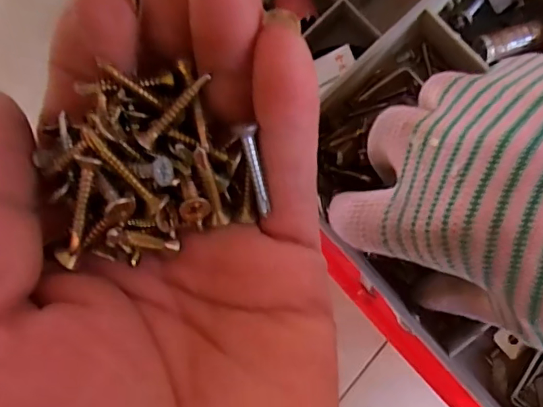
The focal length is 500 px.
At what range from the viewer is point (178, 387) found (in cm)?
12.0

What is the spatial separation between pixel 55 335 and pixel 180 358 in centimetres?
3.2

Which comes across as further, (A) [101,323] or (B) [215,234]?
(B) [215,234]

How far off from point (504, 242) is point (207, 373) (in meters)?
0.094

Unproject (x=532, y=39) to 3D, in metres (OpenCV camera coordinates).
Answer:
(0.124, -0.078, 0.235)

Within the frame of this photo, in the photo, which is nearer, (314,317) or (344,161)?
(314,317)

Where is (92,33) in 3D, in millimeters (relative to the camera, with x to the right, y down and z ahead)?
(-42, -40, 117)

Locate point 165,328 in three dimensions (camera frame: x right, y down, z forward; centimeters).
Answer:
(-2.8, 3.3, 13.0)

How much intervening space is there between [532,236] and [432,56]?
5.12 inches

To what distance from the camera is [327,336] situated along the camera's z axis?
134 mm

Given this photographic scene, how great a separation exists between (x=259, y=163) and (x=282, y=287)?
0.110ft

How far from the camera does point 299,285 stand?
0.134 m

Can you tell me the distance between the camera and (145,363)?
0.116m

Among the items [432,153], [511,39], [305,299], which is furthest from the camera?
[511,39]

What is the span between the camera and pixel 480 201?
152 millimetres

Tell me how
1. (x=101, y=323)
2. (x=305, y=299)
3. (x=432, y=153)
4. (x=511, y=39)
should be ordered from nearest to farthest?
(x=101, y=323)
(x=305, y=299)
(x=432, y=153)
(x=511, y=39)

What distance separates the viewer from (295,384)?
0.123 metres

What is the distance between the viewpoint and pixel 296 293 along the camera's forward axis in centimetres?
13.4

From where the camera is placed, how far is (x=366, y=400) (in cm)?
50.9

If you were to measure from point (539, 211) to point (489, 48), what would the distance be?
12.1 cm

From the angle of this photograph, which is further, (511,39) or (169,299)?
(511,39)

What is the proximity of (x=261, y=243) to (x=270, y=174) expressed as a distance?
0.063 feet

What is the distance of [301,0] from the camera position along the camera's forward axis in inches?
12.86
